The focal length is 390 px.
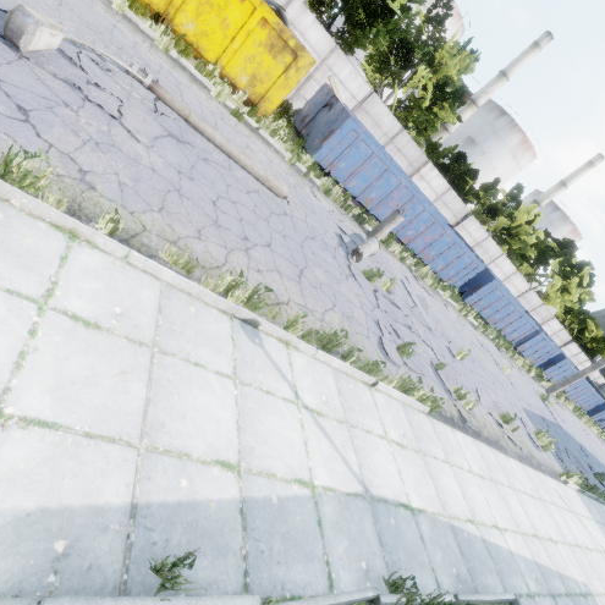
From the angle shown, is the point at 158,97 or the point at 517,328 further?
the point at 517,328

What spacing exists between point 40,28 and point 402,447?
785cm

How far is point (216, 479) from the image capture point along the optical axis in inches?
136

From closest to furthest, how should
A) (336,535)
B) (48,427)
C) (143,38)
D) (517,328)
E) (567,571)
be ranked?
(48,427) → (336,535) → (567,571) → (143,38) → (517,328)

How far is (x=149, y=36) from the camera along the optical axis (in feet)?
33.1

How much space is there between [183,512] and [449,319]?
50.3ft

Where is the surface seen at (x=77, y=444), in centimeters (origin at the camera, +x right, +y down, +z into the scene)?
(-158, 100, 281)

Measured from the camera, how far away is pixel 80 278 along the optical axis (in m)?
3.70

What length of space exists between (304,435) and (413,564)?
6.60ft

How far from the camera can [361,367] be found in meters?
6.76

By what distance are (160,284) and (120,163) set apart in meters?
2.16

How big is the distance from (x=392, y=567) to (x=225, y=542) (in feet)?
7.59

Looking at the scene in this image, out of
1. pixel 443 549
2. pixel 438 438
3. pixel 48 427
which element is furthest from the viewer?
pixel 438 438

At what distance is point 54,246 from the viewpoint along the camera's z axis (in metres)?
3.71

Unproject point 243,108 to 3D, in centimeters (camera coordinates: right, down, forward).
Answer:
(-195, -651, 1293)

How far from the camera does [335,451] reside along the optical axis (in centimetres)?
497

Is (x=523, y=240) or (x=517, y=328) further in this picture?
(x=523, y=240)

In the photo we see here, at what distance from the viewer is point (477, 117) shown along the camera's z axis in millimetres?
59020

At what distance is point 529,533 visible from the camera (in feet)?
26.7

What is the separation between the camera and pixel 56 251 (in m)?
3.70

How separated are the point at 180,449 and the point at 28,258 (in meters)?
2.12

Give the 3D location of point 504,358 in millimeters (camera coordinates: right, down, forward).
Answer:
(11163, 3088, 21571)

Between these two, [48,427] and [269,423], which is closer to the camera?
[48,427]
